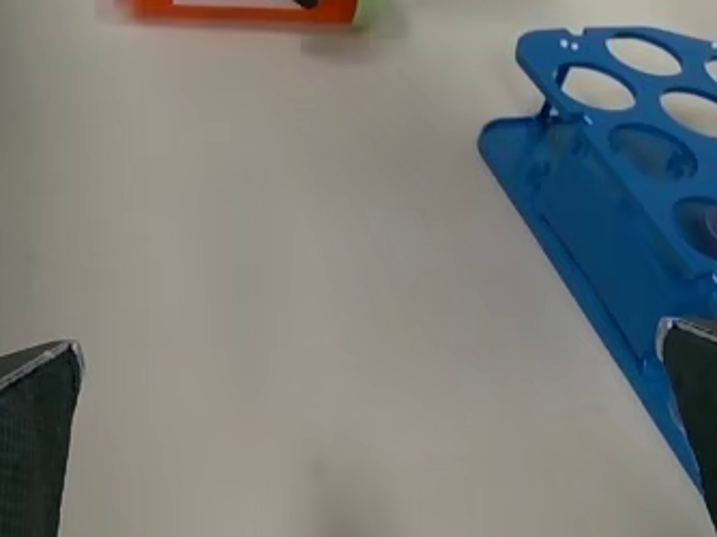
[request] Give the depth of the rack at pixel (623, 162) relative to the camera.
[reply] 25.8 cm
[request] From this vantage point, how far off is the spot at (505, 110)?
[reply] 34.3 cm
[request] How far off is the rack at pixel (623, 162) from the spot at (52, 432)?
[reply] 20.9 cm
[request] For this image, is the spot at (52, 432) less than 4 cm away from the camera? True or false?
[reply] false
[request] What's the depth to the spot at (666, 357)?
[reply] 10.4 cm
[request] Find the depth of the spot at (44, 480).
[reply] 8.4 cm
